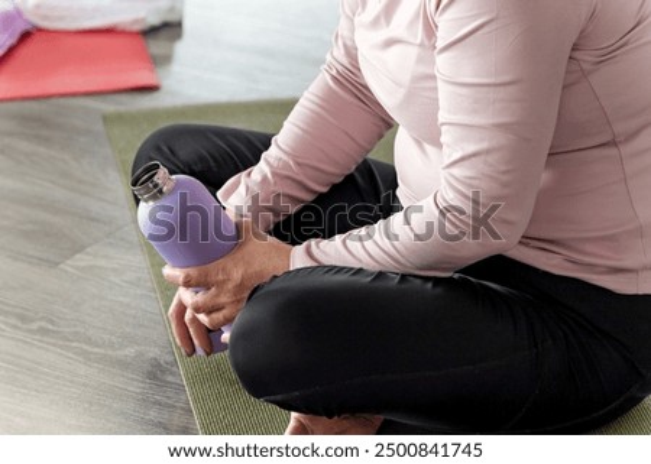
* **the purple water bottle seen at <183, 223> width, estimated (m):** 0.07
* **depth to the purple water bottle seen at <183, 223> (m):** 1.38
